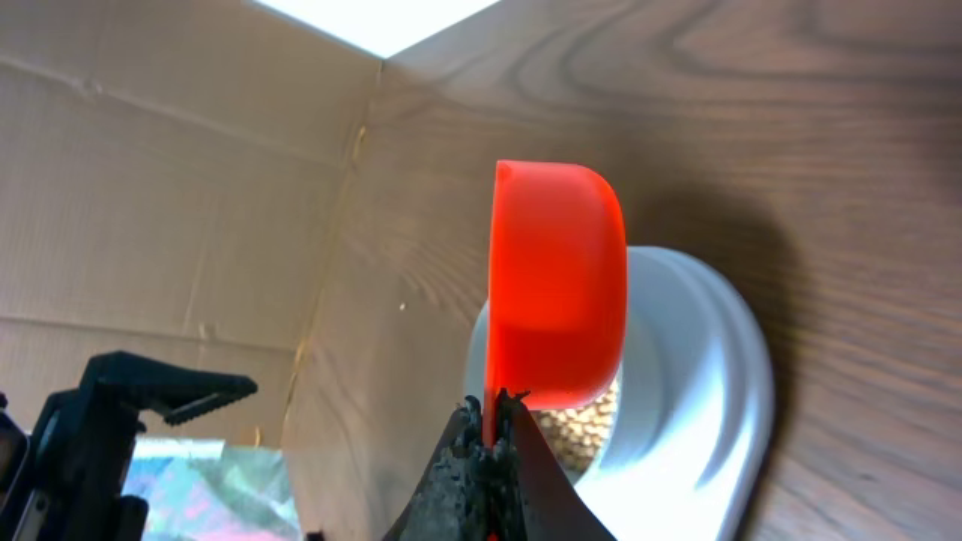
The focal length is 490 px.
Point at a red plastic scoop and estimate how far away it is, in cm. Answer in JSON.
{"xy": [559, 265], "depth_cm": 11.5}
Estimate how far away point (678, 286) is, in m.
0.235
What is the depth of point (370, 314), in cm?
69.8
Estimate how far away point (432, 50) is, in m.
0.720
